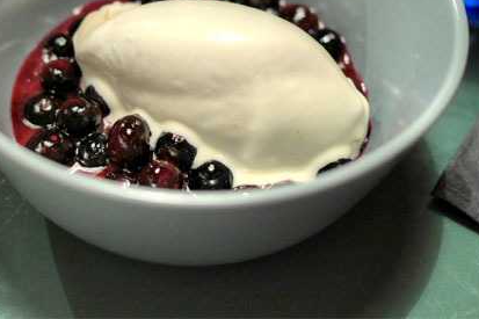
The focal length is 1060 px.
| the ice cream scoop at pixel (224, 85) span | 76 millimeters |
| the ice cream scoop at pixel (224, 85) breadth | 42 millimeters |
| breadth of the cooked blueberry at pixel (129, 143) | 13 millimeters |
